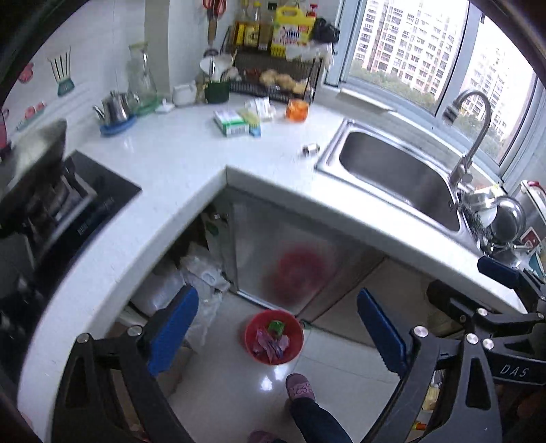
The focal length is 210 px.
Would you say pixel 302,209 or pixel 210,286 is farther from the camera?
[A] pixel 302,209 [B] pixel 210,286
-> B
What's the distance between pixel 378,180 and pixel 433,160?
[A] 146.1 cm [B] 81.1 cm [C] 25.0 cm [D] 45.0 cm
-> C
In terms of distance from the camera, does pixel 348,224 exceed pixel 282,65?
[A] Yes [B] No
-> B
